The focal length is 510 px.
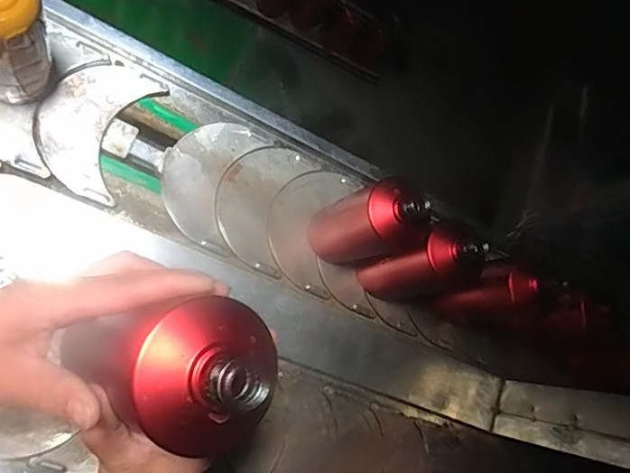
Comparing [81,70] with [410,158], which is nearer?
[81,70]

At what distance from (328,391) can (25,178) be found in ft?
1.49

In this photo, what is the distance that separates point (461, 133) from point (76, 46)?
3.983ft

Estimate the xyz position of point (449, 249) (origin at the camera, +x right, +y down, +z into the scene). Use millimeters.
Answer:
(156, 15, 588)

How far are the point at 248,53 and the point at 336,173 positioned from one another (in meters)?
0.88

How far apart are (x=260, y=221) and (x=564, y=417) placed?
47.5 centimetres

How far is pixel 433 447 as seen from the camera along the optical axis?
725 mm

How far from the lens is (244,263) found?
66.8cm

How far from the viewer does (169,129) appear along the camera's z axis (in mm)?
669

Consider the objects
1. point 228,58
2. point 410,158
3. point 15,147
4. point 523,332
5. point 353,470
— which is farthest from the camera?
point 410,158

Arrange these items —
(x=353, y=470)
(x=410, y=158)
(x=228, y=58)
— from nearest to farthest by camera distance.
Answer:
1. (x=353, y=470)
2. (x=228, y=58)
3. (x=410, y=158)

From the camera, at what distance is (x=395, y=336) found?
730 mm

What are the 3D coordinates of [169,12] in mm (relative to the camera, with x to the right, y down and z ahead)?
(-416, -639, 1443)

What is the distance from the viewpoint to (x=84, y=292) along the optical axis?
0.26 meters

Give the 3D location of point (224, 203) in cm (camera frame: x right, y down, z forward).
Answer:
(-12.1, -4.4, 67.3)

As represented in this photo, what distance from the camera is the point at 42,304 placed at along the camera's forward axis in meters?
0.25

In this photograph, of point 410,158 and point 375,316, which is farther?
point 410,158

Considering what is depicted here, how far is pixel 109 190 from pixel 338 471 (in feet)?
1.52

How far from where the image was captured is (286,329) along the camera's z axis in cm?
65.5

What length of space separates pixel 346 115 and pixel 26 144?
110.5 centimetres

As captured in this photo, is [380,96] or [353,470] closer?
[353,470]

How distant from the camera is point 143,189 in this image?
63.7 centimetres

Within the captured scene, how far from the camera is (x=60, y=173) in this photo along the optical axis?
1.951ft
